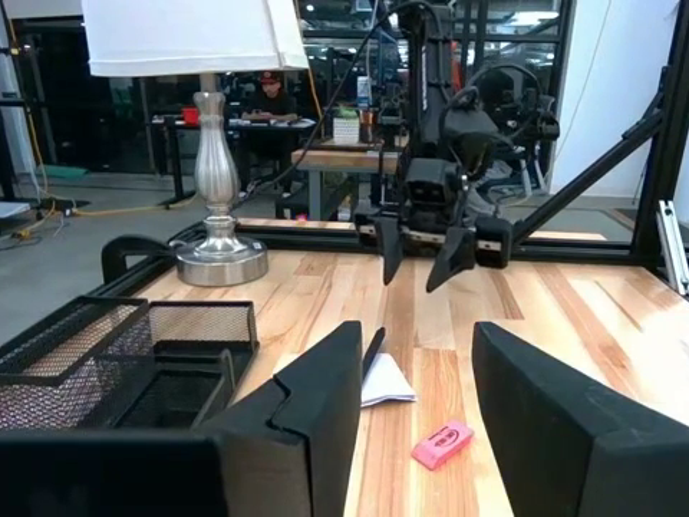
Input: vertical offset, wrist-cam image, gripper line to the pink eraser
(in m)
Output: It's 0.184 m down.
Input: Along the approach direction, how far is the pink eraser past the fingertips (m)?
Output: 0.183 m forward.
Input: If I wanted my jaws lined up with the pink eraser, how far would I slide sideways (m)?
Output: Something like 0.043 m right.
